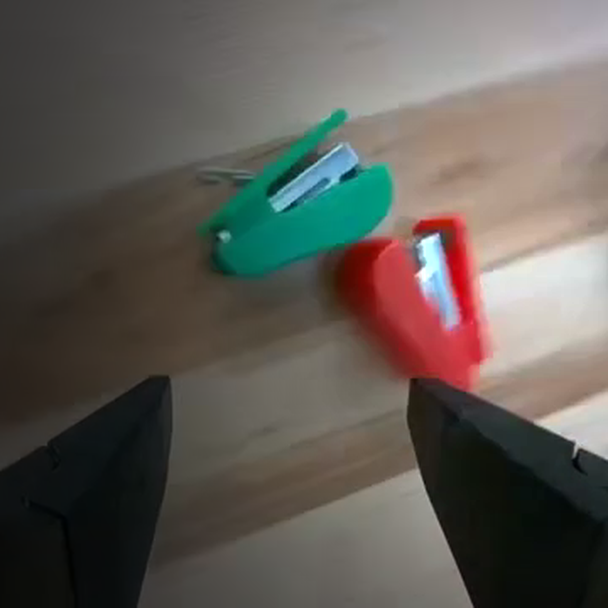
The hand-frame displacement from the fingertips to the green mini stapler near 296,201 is 0.001 meters right, 0.038 meters up and 0.016 meters forward.
